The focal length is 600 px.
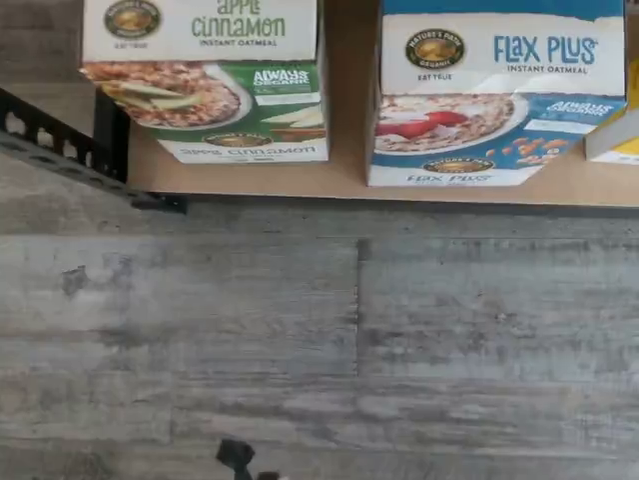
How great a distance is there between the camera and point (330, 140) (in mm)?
508

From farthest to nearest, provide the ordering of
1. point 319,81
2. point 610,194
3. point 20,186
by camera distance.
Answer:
point 20,186, point 610,194, point 319,81

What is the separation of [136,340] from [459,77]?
42.2cm

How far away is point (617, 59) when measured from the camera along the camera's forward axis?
305mm

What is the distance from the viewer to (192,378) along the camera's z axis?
23.16 inches

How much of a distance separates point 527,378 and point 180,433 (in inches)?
13.26

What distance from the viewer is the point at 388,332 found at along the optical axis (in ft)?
1.90

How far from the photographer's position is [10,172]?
0.61 meters

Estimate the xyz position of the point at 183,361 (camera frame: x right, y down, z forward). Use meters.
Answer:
(-0.142, 0.108, 0.589)

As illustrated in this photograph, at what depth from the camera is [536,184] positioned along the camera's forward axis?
0.51 m

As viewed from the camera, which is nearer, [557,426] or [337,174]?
[337,174]

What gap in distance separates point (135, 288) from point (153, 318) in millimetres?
35

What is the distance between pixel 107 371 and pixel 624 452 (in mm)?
498

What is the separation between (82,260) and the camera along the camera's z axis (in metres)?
0.60

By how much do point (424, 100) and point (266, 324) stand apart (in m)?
0.33

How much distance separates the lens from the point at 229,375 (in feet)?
1.92

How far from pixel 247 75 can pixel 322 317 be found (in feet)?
1.02

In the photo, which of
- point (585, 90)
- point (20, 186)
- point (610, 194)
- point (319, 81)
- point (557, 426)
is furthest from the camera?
point (20, 186)

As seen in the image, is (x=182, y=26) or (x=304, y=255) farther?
(x=304, y=255)

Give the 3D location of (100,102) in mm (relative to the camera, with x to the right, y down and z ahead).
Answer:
(-176, -115, 469)

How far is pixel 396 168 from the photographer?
432 mm

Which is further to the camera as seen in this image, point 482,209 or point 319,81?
point 482,209

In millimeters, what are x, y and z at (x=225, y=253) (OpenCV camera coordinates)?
(-102, 2, 594)
